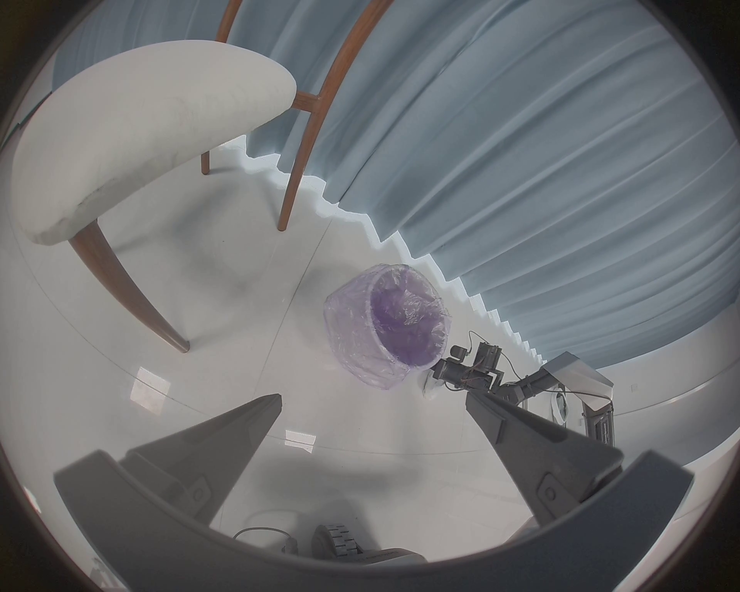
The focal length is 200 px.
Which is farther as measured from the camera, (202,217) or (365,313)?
(202,217)

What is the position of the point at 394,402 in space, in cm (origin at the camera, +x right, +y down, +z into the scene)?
(7.6, 33.6, 58.2)

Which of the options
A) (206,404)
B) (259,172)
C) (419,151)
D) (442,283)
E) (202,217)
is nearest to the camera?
(206,404)

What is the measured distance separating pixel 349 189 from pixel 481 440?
1.216 metres

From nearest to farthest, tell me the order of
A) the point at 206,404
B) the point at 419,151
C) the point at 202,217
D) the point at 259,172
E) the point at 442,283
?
the point at 206,404, the point at 202,217, the point at 419,151, the point at 259,172, the point at 442,283

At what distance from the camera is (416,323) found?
0.492 m

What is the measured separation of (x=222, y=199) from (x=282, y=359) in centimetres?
51.5

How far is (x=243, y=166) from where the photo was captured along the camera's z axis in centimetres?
55.8

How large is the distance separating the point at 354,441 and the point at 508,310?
44.84 inches

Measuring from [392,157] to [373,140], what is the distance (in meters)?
0.079

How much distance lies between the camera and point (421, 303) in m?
0.484

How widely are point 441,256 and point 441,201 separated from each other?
0.917ft

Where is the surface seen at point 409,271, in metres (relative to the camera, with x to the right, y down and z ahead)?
(0.090, -0.056, 0.448)

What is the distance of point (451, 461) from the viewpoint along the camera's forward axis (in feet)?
2.009

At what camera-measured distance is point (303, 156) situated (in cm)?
35.5

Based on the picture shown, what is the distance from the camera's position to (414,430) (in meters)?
0.583

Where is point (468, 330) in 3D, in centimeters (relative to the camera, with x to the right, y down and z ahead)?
(50.0, 17.3, 93.9)

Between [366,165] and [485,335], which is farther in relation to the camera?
[485,335]

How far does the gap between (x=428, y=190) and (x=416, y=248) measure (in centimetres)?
28.4

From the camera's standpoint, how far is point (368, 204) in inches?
28.08

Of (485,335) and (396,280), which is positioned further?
(485,335)

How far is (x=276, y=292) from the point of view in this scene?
508 mm

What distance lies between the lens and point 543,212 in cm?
52.7
